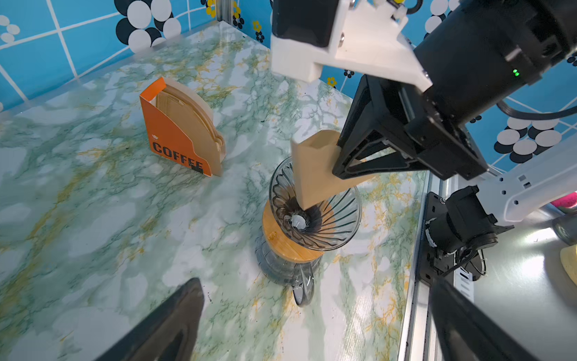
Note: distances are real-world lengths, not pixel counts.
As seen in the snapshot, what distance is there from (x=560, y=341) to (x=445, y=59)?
610 mm

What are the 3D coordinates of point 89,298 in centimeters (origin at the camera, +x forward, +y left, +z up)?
(33.4, 24.0, -13.2)

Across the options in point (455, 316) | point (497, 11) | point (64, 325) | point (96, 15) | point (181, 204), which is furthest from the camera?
point (96, 15)

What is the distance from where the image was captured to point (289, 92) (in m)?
0.592

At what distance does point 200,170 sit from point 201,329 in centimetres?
22.3

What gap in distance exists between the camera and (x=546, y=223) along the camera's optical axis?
0.546 m

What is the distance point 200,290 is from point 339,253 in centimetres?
34.4

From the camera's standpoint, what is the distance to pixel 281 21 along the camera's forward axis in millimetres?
112

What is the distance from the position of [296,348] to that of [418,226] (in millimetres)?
318

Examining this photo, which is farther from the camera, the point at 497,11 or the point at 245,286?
the point at 245,286

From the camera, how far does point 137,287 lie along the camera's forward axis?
34.6 centimetres

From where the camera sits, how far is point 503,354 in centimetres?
5.9

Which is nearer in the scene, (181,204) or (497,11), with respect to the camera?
(497,11)

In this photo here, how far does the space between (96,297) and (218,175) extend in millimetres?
210

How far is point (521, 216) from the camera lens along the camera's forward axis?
1.001 ft

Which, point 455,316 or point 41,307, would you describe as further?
point 41,307

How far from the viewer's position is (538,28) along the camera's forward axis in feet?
0.312

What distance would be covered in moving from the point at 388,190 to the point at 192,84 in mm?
494

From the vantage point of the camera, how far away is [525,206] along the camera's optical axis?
0.296 metres

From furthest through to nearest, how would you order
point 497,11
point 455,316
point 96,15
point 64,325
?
point 96,15
point 64,325
point 497,11
point 455,316

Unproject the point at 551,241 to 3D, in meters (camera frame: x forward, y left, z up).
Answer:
(0.520, -0.649, -0.145)

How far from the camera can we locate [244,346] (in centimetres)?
33.5

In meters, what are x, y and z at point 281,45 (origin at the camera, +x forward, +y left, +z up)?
(0.119, 0.003, 0.068)
